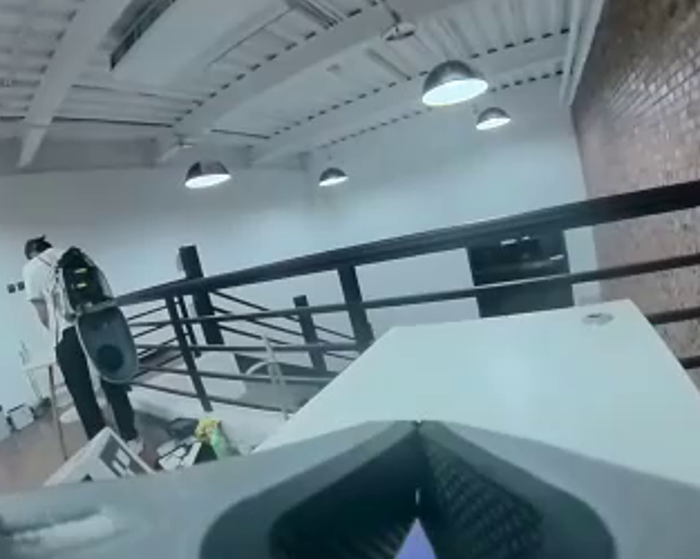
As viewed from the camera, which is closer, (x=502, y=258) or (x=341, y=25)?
(x=341, y=25)

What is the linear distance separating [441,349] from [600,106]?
3.626 metres

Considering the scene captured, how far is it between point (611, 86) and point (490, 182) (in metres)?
3.313

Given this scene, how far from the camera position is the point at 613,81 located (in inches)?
77.26

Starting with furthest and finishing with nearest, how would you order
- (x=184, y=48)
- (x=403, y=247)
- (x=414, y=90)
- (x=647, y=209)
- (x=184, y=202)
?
(x=184, y=202) → (x=414, y=90) → (x=184, y=48) → (x=403, y=247) → (x=647, y=209)

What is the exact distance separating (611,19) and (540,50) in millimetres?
2165

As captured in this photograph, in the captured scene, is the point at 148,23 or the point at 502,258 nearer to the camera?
the point at 148,23

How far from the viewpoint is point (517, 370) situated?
1.648 feet

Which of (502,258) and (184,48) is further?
(502,258)

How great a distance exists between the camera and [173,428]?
86.62 inches

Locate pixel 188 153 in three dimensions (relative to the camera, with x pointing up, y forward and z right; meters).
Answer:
(1.893, 4.958, -2.546)

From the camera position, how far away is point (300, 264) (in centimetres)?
147.5

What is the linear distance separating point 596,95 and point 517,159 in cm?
243.9

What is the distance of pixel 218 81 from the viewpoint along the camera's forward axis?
3.388 m

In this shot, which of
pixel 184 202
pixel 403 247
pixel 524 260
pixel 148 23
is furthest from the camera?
pixel 524 260

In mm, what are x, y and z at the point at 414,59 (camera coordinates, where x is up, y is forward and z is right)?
(2801, 3731, 734)

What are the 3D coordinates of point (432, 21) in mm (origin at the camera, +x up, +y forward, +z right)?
(2240, 2394, 633)

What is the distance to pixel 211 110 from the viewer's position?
371.3 cm

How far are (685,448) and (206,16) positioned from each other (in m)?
2.816

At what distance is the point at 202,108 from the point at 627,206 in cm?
442.6

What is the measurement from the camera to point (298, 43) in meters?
2.940

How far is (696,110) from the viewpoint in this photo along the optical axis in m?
0.902

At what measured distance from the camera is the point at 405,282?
652.2cm
